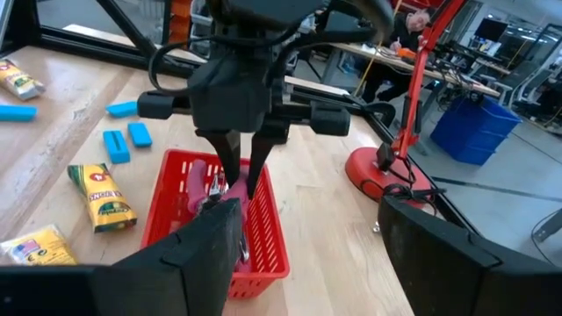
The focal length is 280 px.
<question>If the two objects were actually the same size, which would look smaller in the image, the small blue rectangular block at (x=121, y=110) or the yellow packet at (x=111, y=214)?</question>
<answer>the small blue rectangular block</answer>
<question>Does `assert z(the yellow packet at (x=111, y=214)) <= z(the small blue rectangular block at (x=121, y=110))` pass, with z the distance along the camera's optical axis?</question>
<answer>yes</answer>
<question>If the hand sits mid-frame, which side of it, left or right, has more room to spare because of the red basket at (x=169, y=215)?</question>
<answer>right</answer>
